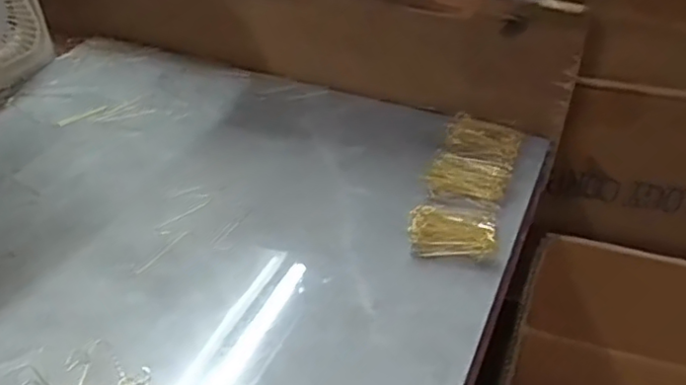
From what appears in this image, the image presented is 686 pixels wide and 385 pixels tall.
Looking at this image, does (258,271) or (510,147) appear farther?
(510,147)

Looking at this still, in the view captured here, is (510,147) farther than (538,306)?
No

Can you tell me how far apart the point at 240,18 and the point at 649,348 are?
603 mm

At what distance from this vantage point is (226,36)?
2.672 ft

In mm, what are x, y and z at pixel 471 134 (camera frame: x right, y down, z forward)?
(132, -59, 670)

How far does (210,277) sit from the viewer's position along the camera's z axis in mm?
537

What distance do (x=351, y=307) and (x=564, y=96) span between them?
0.32m

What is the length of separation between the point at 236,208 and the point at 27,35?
430 mm

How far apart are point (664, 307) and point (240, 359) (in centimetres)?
45.2

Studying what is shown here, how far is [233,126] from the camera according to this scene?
705 millimetres

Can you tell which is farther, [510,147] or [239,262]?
[510,147]

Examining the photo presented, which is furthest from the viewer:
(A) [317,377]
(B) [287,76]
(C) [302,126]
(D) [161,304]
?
(B) [287,76]

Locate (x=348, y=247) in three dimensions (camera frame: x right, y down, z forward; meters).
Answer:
(0.005, 0.048, 0.569)

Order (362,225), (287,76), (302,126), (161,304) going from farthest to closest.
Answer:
1. (287,76)
2. (302,126)
3. (362,225)
4. (161,304)

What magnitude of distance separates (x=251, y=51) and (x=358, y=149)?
0.21m

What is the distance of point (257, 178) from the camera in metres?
0.64

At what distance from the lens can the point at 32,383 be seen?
18.18 inches

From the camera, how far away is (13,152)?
678 millimetres

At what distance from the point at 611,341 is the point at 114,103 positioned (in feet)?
2.08

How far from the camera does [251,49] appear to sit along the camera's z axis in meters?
0.80

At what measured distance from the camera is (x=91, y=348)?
0.48 meters

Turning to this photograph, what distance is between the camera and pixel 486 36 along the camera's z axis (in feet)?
2.18

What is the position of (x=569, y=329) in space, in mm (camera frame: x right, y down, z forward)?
(261, 158, 753)
